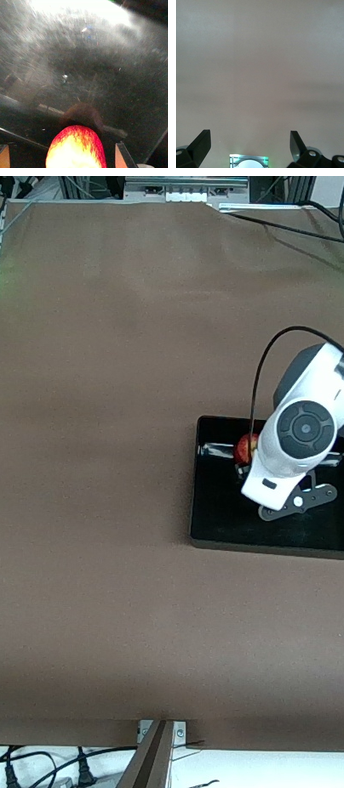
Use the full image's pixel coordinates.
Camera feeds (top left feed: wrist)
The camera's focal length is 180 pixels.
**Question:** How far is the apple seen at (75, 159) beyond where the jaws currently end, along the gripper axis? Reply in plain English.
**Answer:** Approx. 25 millimeters.

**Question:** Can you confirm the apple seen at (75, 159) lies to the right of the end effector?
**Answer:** Yes.

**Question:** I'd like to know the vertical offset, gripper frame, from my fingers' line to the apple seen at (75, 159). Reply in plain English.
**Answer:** A correction of 25 millimeters down.

